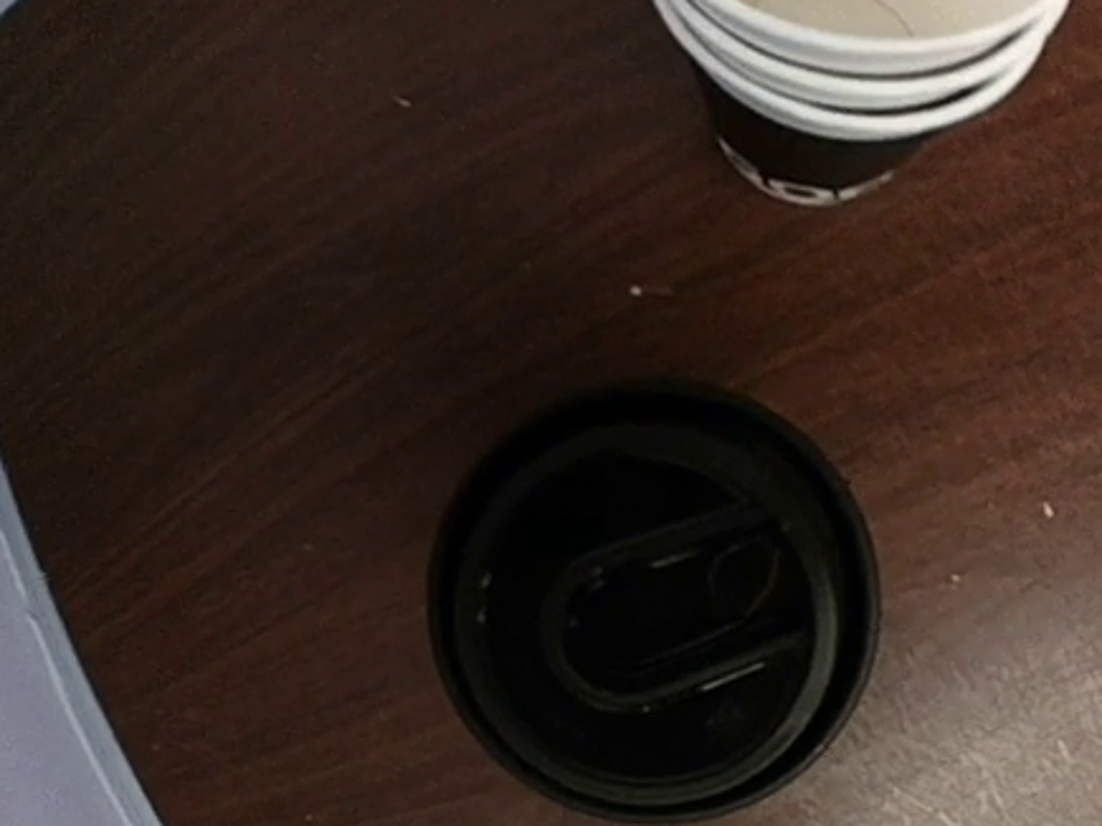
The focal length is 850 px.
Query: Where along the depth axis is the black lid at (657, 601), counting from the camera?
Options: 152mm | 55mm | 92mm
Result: 152mm
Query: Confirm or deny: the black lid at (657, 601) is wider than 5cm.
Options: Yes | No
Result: Yes
